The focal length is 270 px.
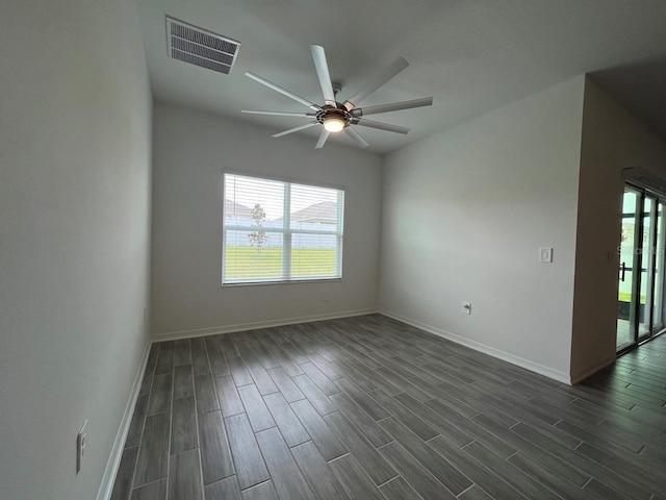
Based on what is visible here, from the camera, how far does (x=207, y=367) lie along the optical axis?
2.65 m

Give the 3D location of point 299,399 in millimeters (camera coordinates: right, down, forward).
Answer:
(-265, 1172, 2158)

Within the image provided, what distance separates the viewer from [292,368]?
2.68 m

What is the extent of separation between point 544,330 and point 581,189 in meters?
1.36

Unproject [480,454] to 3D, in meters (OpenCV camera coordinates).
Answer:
(0.88, 1.22, 1.64)

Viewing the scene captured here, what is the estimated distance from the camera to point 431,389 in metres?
2.37

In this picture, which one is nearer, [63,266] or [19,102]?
[19,102]

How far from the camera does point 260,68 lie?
248cm

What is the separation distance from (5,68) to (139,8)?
6.45 ft

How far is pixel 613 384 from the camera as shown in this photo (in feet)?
8.25

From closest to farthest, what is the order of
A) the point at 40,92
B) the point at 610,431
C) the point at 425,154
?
the point at 40,92, the point at 610,431, the point at 425,154

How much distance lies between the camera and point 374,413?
6.59 ft

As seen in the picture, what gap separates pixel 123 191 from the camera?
1677mm

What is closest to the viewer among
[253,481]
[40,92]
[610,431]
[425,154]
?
[40,92]

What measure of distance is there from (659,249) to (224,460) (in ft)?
19.3

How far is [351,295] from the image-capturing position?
15.2 feet

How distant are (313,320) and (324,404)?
85.8 inches

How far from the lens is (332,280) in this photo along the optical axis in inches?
175

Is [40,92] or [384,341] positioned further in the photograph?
[384,341]

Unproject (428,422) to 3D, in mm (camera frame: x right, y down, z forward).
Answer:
(664, 1201, 1917)

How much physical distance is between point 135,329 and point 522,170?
3.93 m

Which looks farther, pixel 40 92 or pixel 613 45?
pixel 613 45

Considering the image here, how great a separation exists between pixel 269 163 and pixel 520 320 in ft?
11.8
